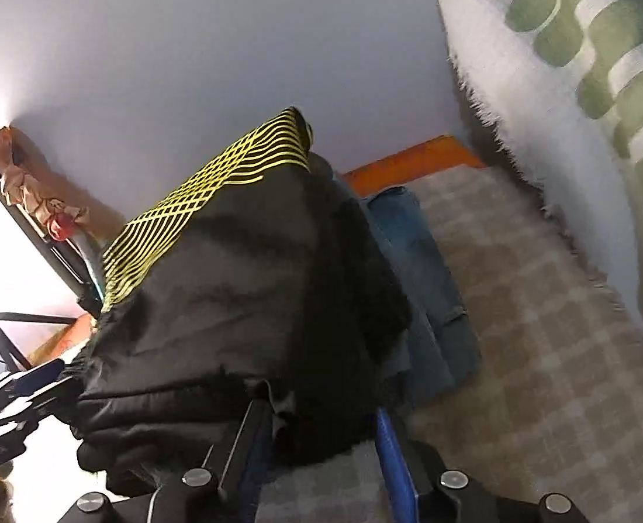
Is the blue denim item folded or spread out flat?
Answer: Folded
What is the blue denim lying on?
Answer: A checked cloth
quick check: the spot at <186, 376> or the spot at <414, 145> closer to cam?
Answer: The spot at <186, 376>
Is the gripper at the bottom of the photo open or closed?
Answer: The gripper is open.
What depth would a depth sensor at the camera report for the spot @ <244, 285>?
Answer: 176 millimeters
I'd like the distance from the camera to the spot at <511, 102>.
Answer: 268 millimeters
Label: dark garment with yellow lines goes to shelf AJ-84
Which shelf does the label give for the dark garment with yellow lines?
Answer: The label gives shelf AJ-84.
Depth to the spot at <286, 326>, please.
Answer: 147 millimeters
